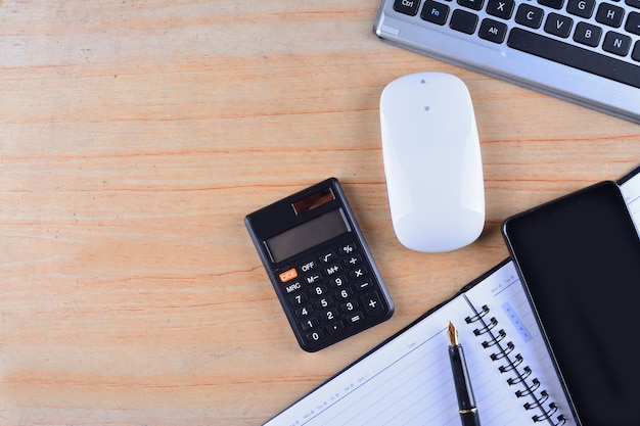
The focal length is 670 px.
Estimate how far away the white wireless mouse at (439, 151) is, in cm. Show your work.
Endpoints: (424, 72), (441, 253)
Physical size ~ 14.7 cm
Apparent size = sqrt((441 - 424)**2 + (253 - 72)**2) = 182 px
Depth = focal length * physical size / apparent size = 670 * 14.7 / 182 = 54.1 cm
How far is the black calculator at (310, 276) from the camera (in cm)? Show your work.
Endpoints: (290, 195), (354, 335)
Physical size ~ 13.0 cm
Apparent size = sqrt((354 - 290)**2 + (335 - 195)**2) = 154 px
Depth = focal length * physical size / apparent size = 670 * 13.0 / 154 = 56.6 cm
